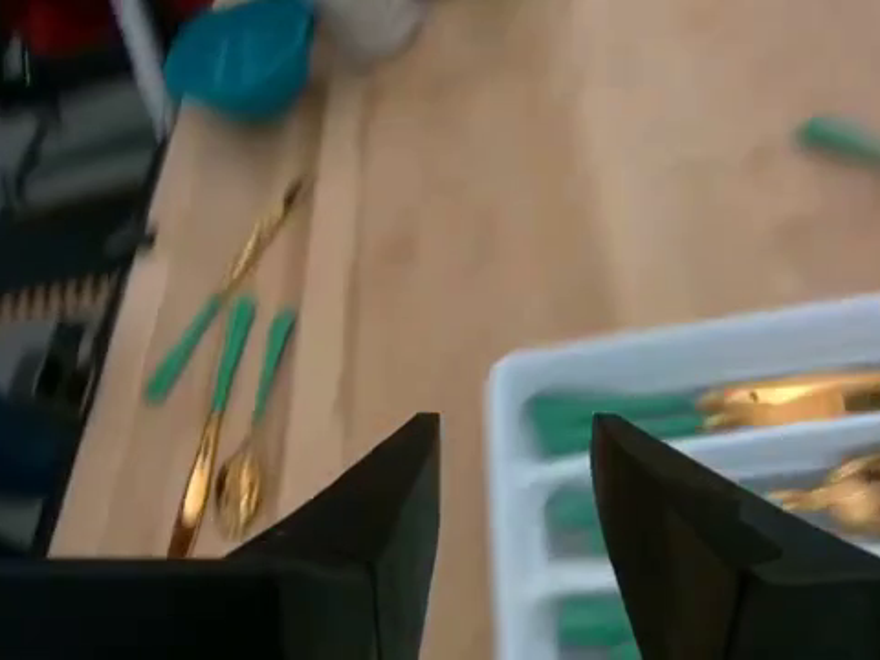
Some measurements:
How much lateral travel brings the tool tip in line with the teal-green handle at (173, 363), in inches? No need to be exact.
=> left 10
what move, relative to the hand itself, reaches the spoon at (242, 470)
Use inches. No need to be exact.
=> left 6, down 7 and forward 10
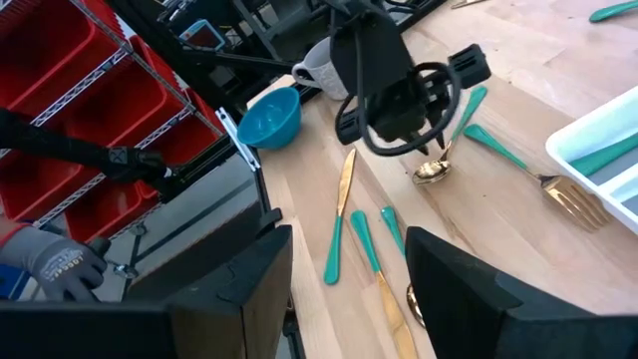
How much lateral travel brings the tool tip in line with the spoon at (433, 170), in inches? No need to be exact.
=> right 5
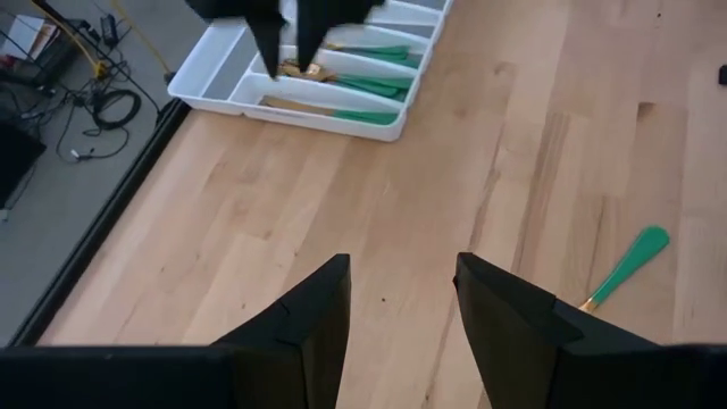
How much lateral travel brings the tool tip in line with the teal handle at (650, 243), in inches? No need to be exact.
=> right 10
